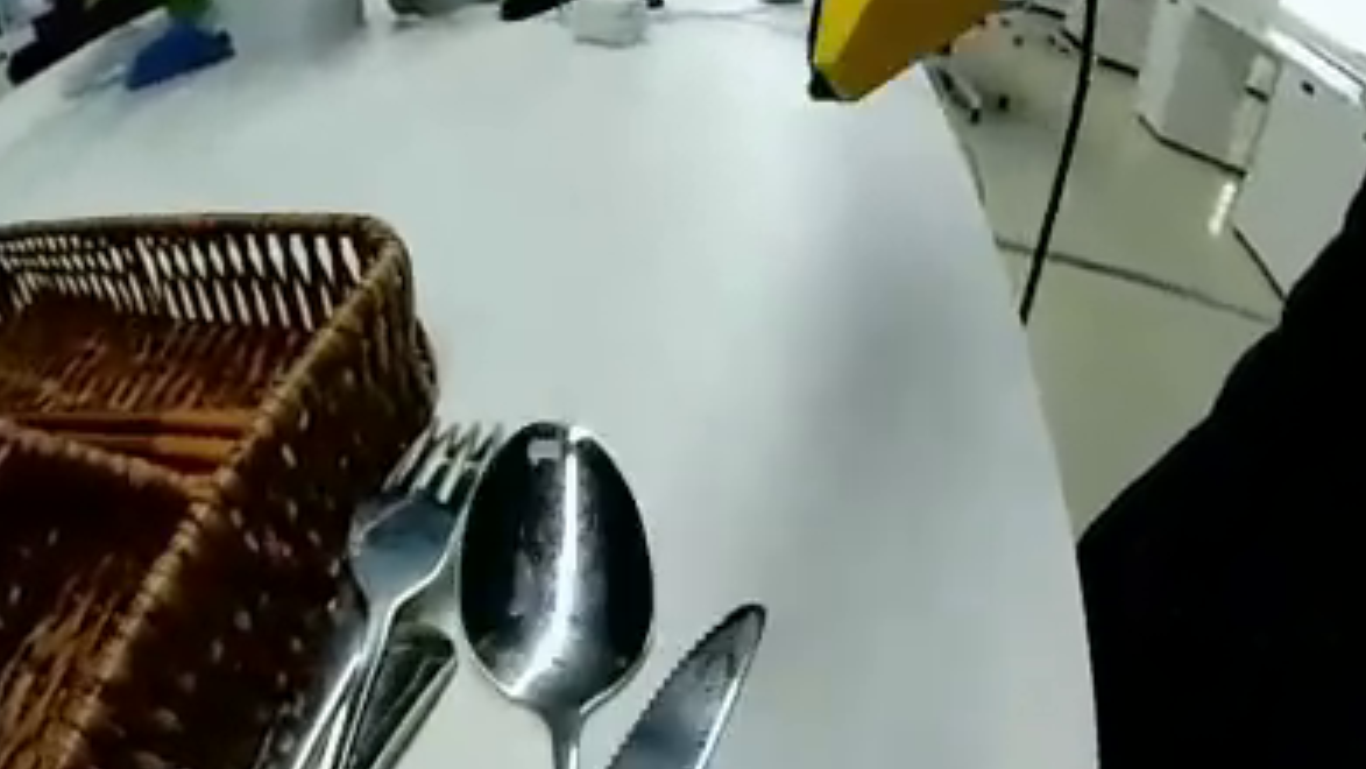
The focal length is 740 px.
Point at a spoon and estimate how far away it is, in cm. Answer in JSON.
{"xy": [557, 564], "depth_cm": 14.6}
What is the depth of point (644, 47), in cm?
46.0
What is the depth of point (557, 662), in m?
0.15
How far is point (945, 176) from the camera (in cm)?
32.2
